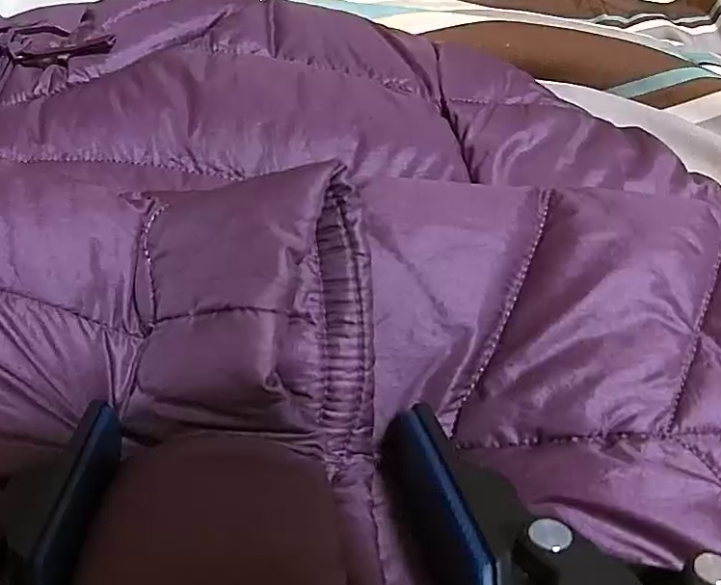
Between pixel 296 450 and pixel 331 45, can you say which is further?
pixel 331 45

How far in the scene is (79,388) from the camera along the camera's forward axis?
4.32 inches

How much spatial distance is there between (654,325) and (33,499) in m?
0.126

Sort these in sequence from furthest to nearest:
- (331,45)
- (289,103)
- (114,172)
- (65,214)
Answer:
(331,45), (289,103), (114,172), (65,214)

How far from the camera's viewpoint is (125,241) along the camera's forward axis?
0.120 metres

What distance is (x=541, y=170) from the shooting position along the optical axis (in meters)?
0.162

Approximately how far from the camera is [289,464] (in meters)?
0.095

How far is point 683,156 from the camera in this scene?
0.717 feet

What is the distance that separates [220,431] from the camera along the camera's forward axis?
0.105 meters

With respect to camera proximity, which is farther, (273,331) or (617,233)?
(617,233)

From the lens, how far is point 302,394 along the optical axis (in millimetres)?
106

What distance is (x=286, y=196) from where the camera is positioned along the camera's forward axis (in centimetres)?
11.2

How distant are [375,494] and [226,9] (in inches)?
7.12

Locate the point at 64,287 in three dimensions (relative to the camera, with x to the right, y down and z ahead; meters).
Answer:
(-0.063, -0.001, 0.115)

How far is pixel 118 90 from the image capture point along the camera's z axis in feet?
0.543

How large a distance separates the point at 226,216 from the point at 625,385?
90mm

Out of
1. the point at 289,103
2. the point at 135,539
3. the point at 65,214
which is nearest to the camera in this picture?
the point at 135,539

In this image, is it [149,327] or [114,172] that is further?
[114,172]

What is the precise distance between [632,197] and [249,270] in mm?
105

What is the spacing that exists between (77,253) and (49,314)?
1.5 centimetres

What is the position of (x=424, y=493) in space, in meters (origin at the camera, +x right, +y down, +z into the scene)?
(0.011, 0.032, 0.092)

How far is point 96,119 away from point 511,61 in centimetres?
18.4

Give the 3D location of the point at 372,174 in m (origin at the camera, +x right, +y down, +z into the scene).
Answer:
(0.004, -0.030, 0.153)
